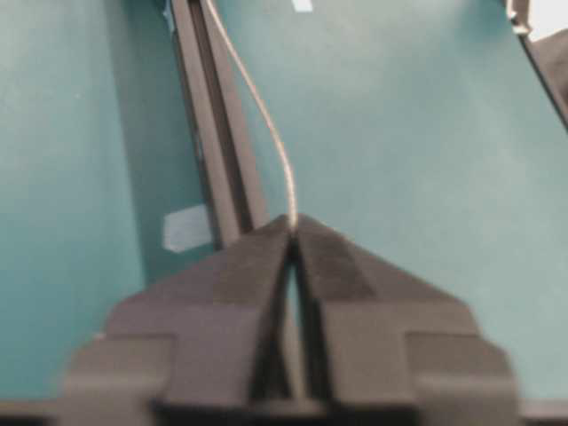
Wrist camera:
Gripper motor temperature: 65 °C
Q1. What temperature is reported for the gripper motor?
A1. 65 °C

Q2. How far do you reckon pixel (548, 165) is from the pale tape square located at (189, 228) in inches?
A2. 7.6 in.

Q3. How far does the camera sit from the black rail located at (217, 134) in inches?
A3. 8.9 in.

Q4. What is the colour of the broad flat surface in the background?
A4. The broad flat surface is teal.

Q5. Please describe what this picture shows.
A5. The picture shows a thin, pale, curved wire running down to a dark gripper at the bottom edge, above a flat blue-green surface with dark parallel rails and a pale rectangular patch.

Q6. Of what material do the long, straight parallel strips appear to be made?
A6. The strips appear to be made of metal.

